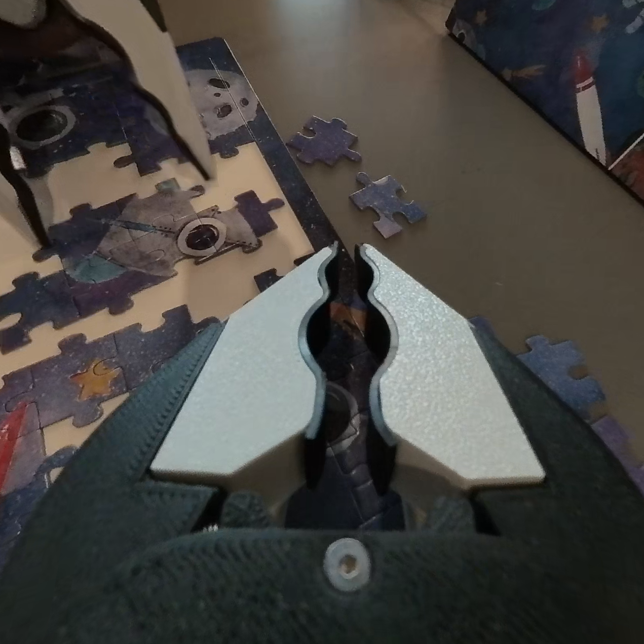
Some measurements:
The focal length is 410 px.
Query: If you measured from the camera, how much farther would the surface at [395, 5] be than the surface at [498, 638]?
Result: About 0.225 m.
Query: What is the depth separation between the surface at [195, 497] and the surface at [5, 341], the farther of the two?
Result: About 0.113 m.
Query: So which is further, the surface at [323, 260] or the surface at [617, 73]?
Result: The surface at [617, 73].
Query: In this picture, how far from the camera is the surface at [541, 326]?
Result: About 0.176 m.
